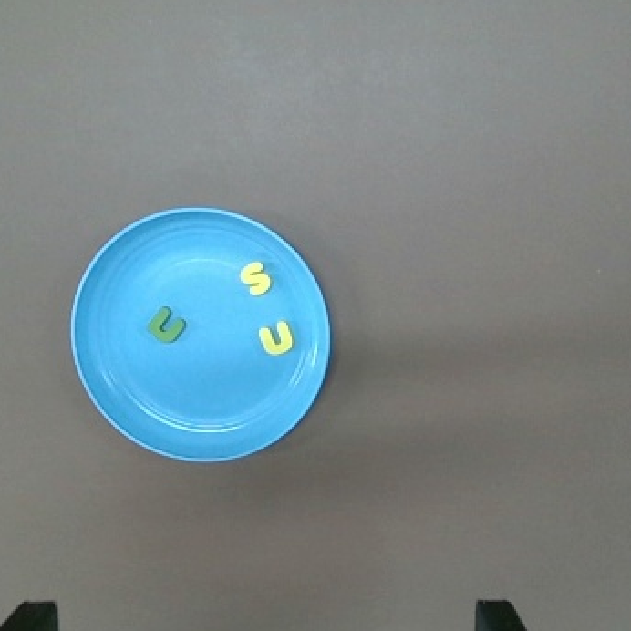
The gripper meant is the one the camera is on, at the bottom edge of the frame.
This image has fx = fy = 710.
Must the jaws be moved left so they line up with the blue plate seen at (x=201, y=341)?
Yes

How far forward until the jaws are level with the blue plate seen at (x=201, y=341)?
39.7 cm

